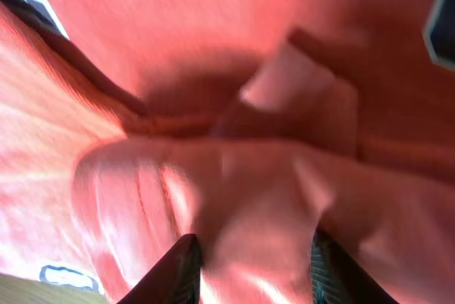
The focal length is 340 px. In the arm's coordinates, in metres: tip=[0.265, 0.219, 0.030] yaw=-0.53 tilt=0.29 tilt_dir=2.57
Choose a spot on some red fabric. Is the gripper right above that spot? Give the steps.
Red fabric: at (396, 155)
Going straight down, the gripper lands at: (262, 235)
Error right in the picture ≈ 0.035 m
Error up in the picture ≈ 0.023 m
Picture right, in the arm's axes = (cos(yaw), sin(yaw)) = (cos(-0.53), sin(-0.53)) = (0.863, -0.506)
Picture up, in the arm's axes = (-sin(yaw), cos(yaw)) = (0.506, 0.863)
Move = error right × picture right + error up × picture up = 0.035 × (0.863, -0.506) + 0.023 × (0.506, 0.863) = (0.042, 0.002) m
New position = tip + move = (0.265, 0.219) + (0.042, 0.002) = (0.307, 0.221) m
Distance to move = √(0.042² + 0.002²) = 0.042 m
Lined up (within 0.02 m)? 0.042 ≥ 0.02, so no
